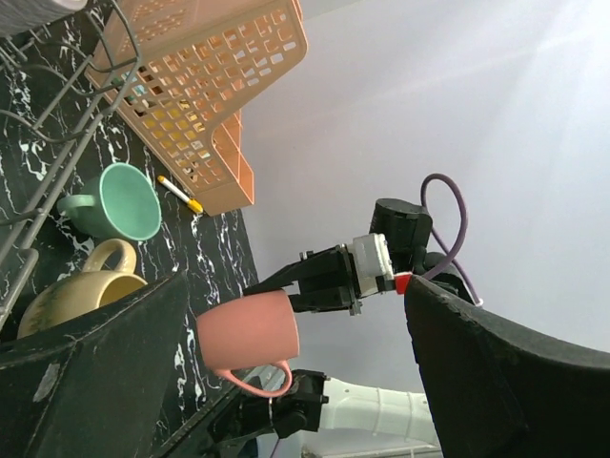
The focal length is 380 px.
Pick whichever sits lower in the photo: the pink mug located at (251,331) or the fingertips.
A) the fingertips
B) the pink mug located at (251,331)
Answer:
B) the pink mug located at (251,331)
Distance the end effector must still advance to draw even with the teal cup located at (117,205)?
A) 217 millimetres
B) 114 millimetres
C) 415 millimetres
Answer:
A) 217 millimetres
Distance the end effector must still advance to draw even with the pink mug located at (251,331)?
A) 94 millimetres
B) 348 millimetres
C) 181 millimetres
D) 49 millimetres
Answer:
A) 94 millimetres
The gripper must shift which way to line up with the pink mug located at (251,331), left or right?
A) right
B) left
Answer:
B) left
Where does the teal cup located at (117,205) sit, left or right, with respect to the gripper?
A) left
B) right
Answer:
A) left
